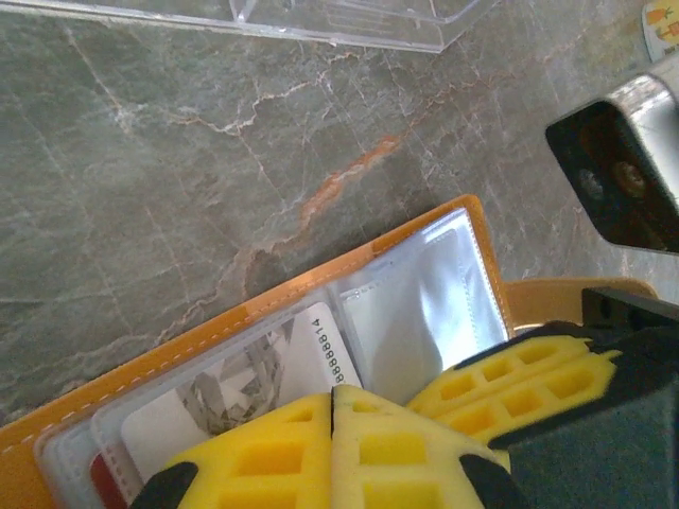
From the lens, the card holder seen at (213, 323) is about 0.095 metres away.
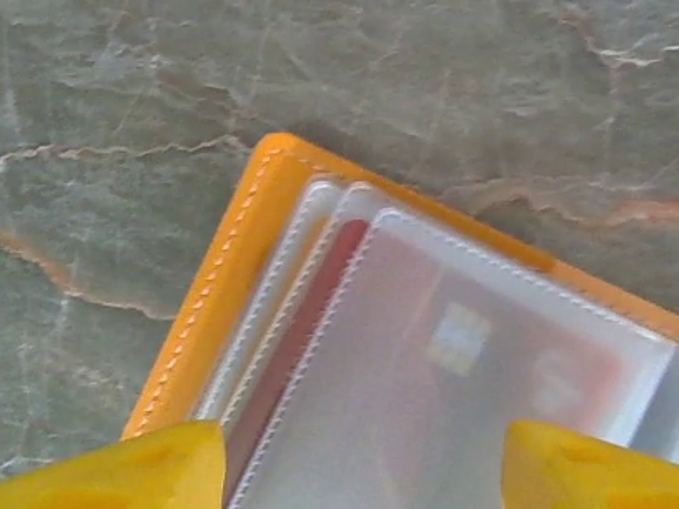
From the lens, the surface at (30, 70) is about 0.134 metres away.
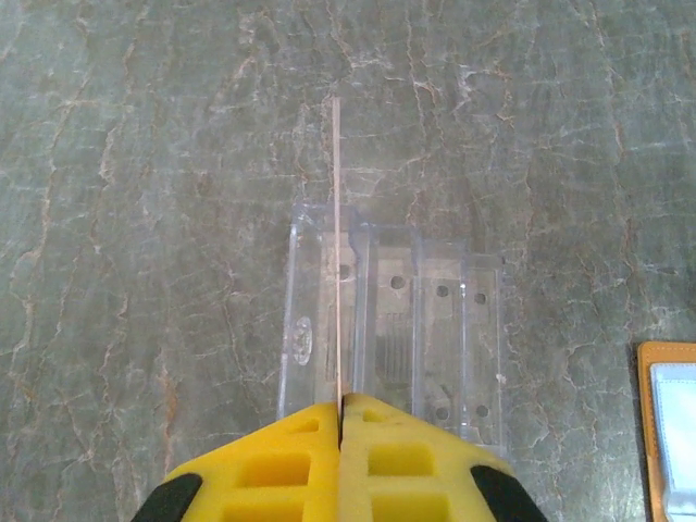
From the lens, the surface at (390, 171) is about 0.267 metres away.
